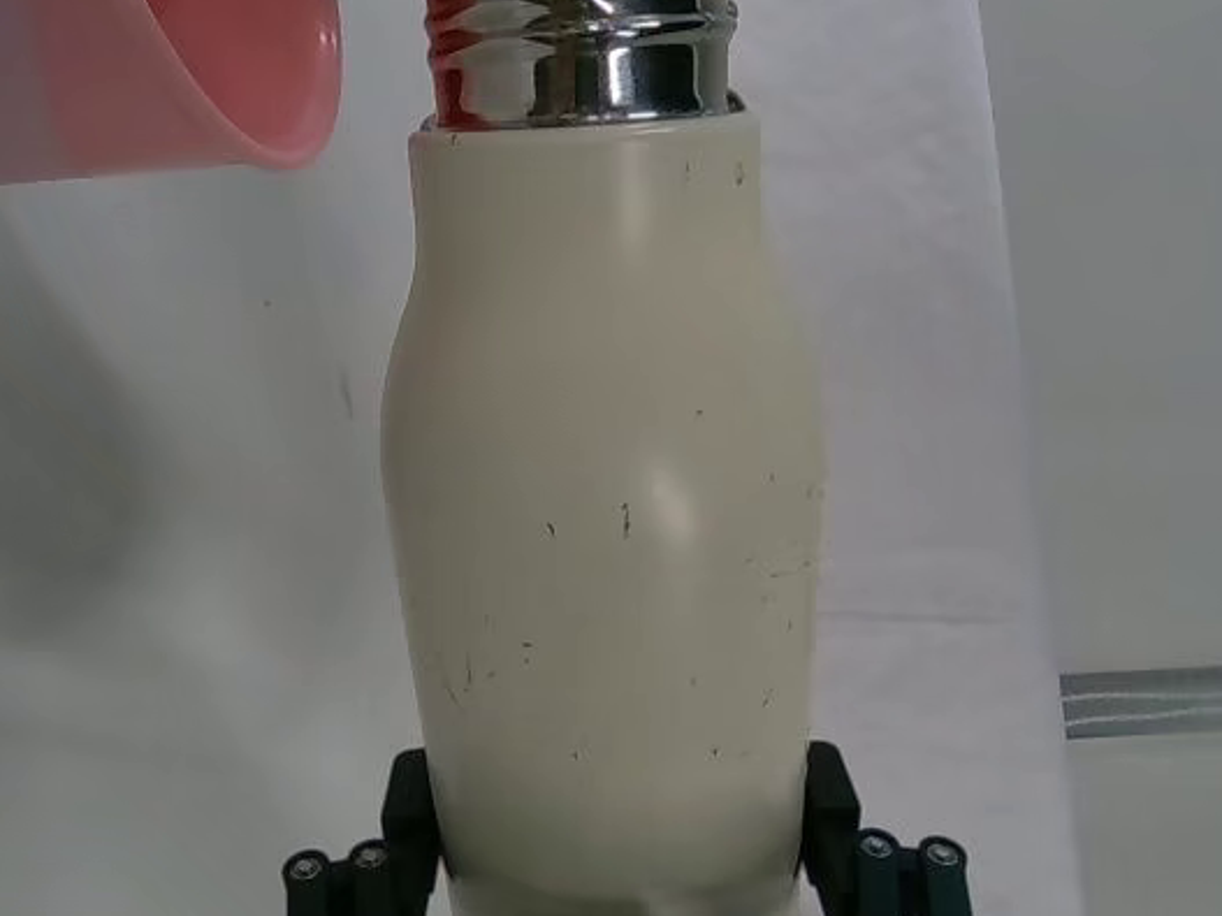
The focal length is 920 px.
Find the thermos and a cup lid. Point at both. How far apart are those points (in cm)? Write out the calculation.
Thermos: at (613, 536), depth ~ 11.9 cm
Cup lid: at (580, 22), depth ~ 10.6 cm
Difference in the image plane ~ 6.1 cm
Depth difference = 11.9 - 10.6 = 1.3 cm
Total distance = sqrt(difference in the image plane**2 + depth difference**2) = sqrt(6.1**2 + 1.3**2) = 6.2 cm
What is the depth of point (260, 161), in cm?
13.0
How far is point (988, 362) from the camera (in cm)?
51.7
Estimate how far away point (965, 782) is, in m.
0.518
